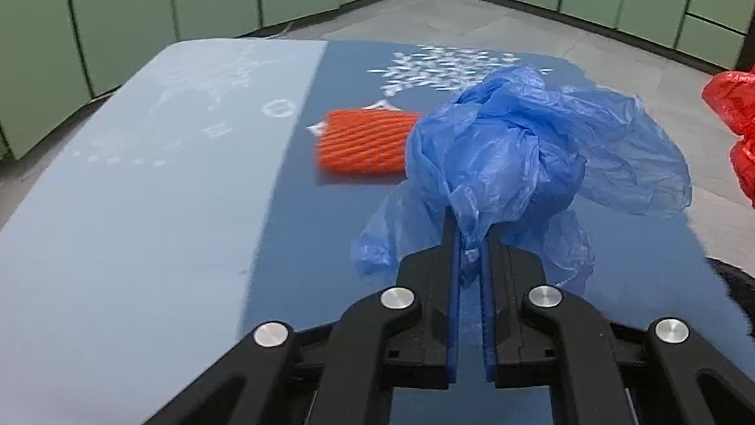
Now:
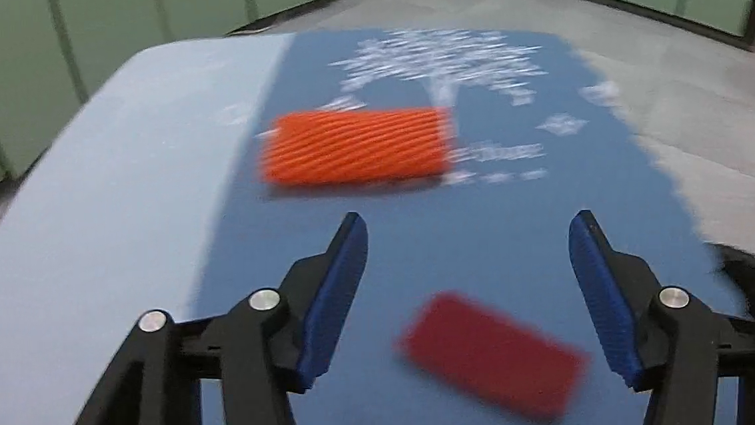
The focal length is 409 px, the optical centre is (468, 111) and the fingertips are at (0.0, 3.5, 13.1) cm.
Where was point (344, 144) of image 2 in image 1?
[393, 139]
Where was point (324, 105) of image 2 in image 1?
[371, 105]
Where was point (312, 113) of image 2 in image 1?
[362, 111]
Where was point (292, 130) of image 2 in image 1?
[344, 124]
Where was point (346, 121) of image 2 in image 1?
[394, 120]
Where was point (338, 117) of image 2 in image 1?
[386, 116]
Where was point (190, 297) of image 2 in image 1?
[251, 264]
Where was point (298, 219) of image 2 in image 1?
[351, 202]
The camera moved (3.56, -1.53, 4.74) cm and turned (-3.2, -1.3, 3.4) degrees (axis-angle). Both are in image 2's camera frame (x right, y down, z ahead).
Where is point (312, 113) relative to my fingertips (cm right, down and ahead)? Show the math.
Match in image 1: (362, 111)
Lens distortion: too large to triangulate
Depth by eye ≈ 29.2 cm
Right of the camera ≈ -11.7 cm
Down from the camera ≈ 0.1 cm
From the fingertips = (right, down, depth) − fingertips = (-11.7, 0.1, 29.2) − (0.0, 3.5, 13.1) = (-11.7, -3.4, 16.1) cm
Would closing now pinch that exact spot? no
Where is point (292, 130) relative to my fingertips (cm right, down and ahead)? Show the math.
Match in image 1: (344, 124)
Lens distortion: too large to triangulate
Depth by eye ≈ 27.5 cm
Right of the camera ≈ -12.6 cm
Down from the camera ≈ 1.3 cm
From the fingertips = (right, down, depth) − fingertips = (-12.6, 1.3, 27.5) − (0.0, 3.5, 13.1) = (-12.6, -2.2, 14.4) cm
Would closing now pinch that exact spot? no
